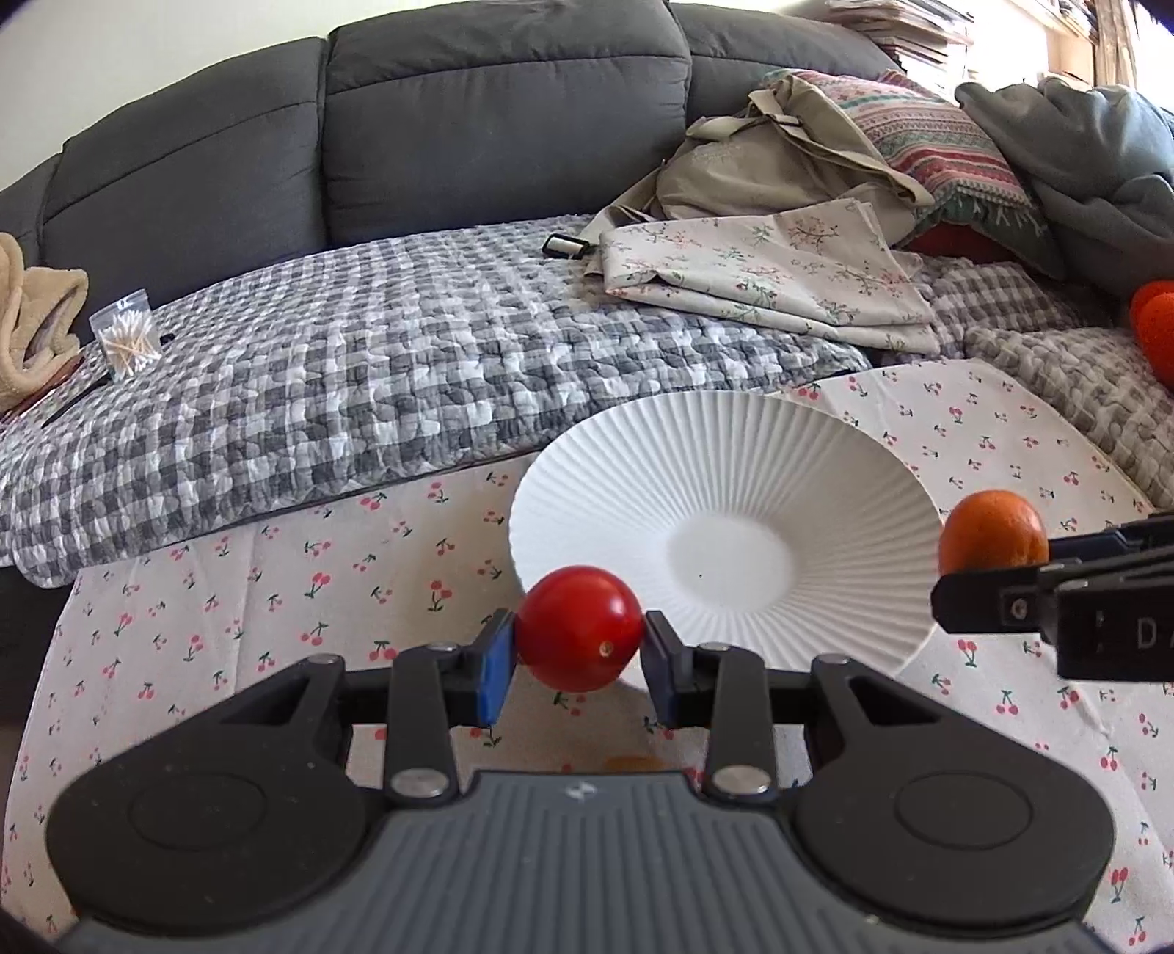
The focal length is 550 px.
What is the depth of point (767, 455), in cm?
31.0
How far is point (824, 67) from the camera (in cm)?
71.3
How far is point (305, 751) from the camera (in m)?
0.061
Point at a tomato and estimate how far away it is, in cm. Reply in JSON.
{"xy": [580, 627], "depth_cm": 13.4}
